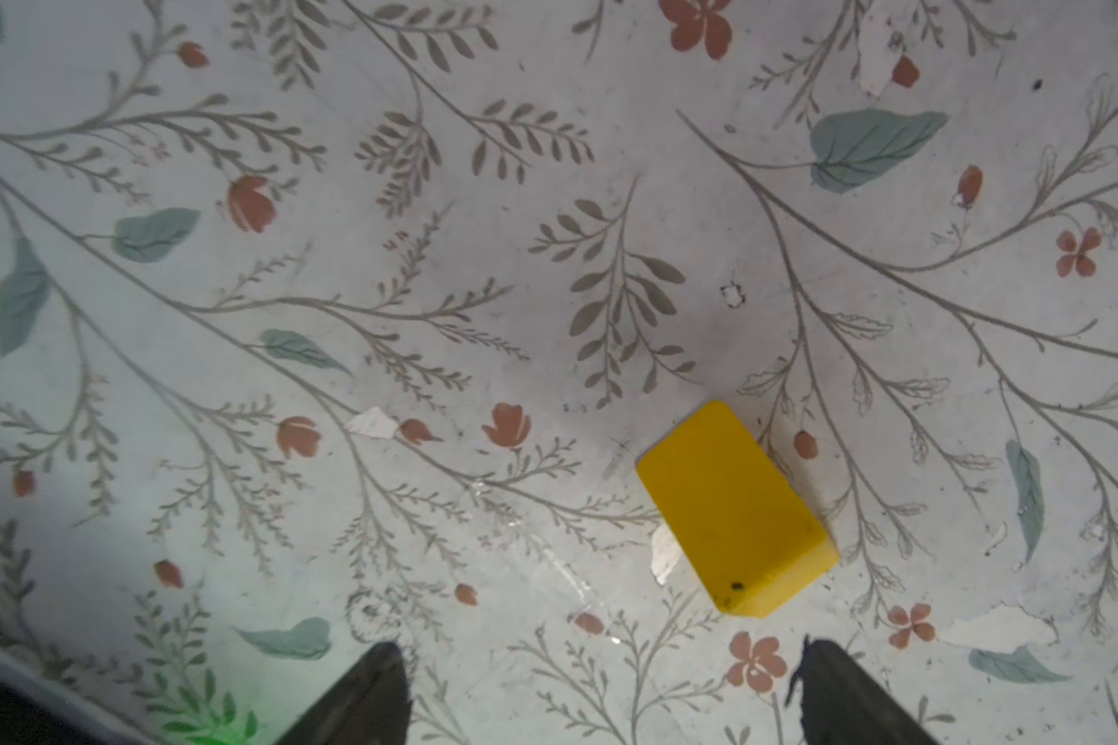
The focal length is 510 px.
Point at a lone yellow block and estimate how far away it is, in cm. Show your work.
Location: (737, 510)
Endpoints: (684, 552), (783, 475)
Apparent size = √((783 - 684)² + (552 - 475)²) = 125 px
Real size ≈ 2.9 cm
Distance = focal length · real size / apparent size = 510 · 2.9 / 125 = 11.8 cm
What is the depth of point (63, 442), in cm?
14.1
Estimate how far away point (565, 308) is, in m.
0.133
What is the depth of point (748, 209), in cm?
12.8
